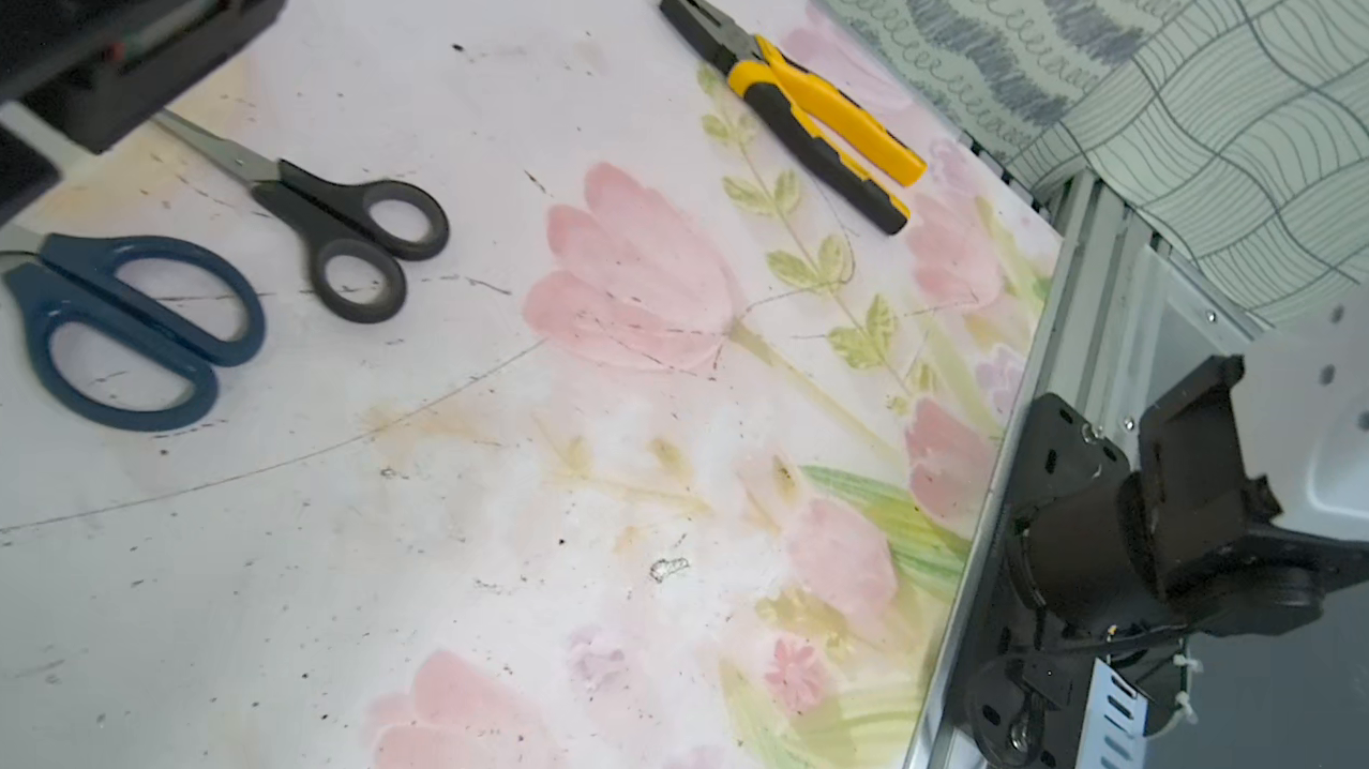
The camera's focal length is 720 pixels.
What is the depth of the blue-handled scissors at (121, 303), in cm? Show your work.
Actual size ≈ 6.4 cm
Edges: (112, 426), (127, 236)
Apparent size = √((127 − 112)² + (426 − 236)²) = 191 px
Depth = focal length × actual size / apparent size = 720 × 6.4 / 191 = 24.1 cm
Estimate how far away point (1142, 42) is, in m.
0.448
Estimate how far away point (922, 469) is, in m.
0.368
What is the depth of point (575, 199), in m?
0.331
